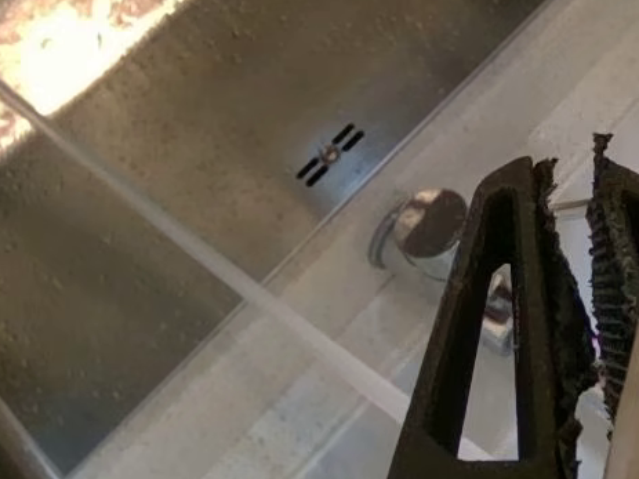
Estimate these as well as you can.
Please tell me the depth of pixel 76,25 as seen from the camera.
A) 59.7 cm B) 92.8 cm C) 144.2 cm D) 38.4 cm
A

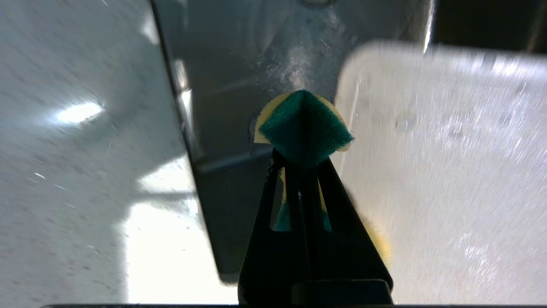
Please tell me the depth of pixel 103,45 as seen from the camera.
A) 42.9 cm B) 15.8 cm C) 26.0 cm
B

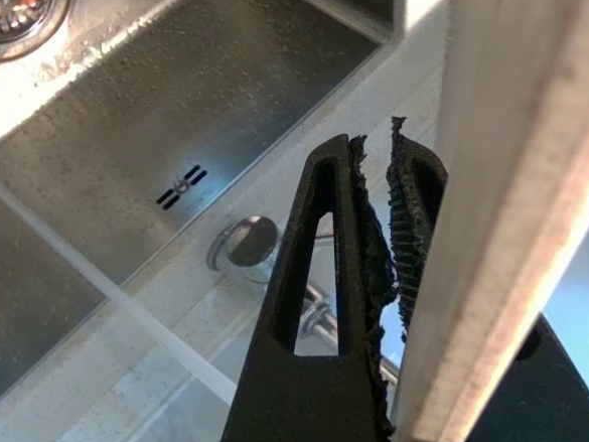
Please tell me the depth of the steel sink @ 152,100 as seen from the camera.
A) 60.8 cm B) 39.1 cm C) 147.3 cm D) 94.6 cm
A

